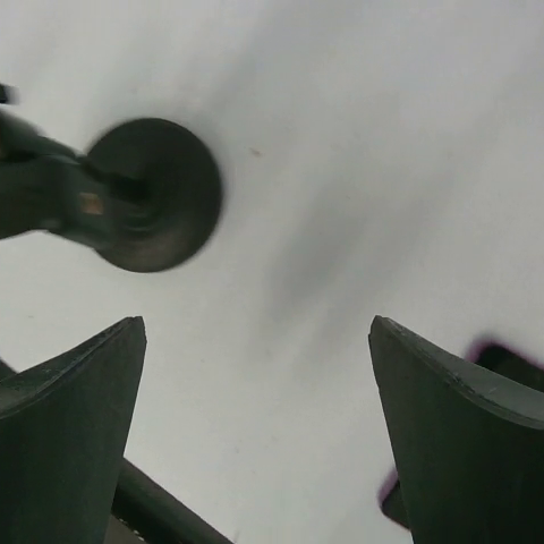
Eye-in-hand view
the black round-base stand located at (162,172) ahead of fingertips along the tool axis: 18 centimeters.
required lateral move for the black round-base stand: Left.
